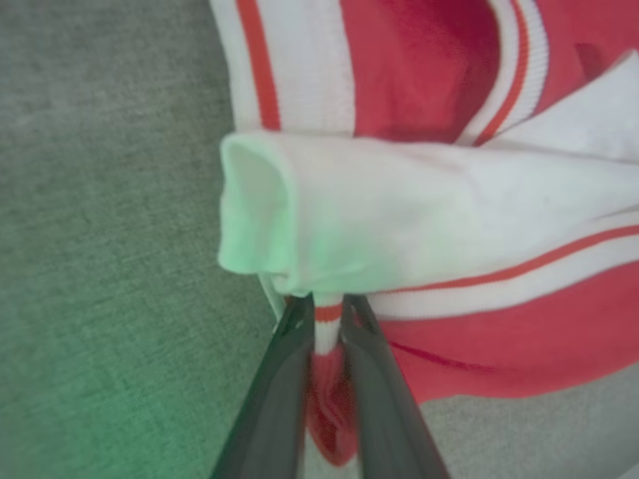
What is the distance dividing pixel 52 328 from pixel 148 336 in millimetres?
21

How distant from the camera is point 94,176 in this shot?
0.072m

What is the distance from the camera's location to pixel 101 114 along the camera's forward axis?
69mm

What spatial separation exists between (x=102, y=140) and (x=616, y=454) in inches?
10.86

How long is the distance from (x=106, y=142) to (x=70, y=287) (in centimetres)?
3.4

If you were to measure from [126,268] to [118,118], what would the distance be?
0.034m

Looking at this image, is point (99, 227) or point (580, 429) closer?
point (99, 227)

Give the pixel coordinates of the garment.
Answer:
(506, 279)

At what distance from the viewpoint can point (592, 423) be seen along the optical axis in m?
0.156

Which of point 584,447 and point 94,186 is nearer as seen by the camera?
point 94,186

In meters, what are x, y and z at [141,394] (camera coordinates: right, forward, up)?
(-0.047, 0.088, -0.041)

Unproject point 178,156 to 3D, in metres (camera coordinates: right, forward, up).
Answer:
(-0.032, 0.076, 0.019)

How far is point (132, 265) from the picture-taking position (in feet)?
0.259

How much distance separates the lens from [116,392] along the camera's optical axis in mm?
86

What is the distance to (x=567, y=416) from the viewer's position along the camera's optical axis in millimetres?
148

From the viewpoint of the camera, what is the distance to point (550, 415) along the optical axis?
0.144 metres

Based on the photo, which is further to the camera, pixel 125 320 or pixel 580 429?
pixel 580 429

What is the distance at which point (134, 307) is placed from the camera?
82mm
